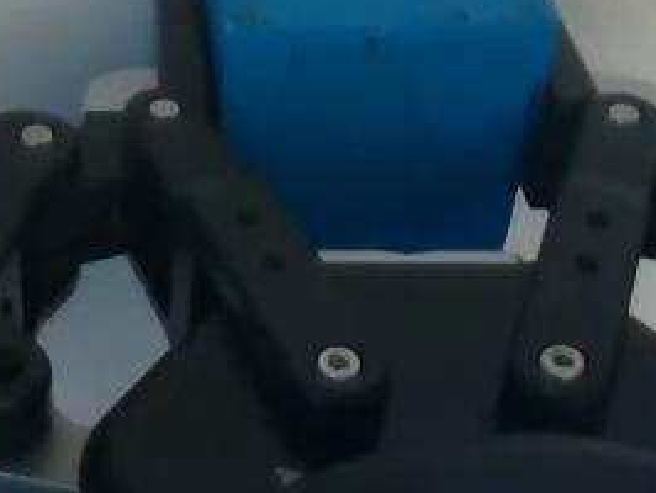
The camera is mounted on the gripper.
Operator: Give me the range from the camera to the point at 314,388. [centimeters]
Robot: 13.7
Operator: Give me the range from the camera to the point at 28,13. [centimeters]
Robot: 27.1
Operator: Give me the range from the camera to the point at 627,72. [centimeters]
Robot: 30.6
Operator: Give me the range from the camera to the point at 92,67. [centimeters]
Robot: 28.2
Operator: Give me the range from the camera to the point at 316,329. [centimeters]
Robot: 14.5
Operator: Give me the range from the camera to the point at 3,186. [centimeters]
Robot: 18.3
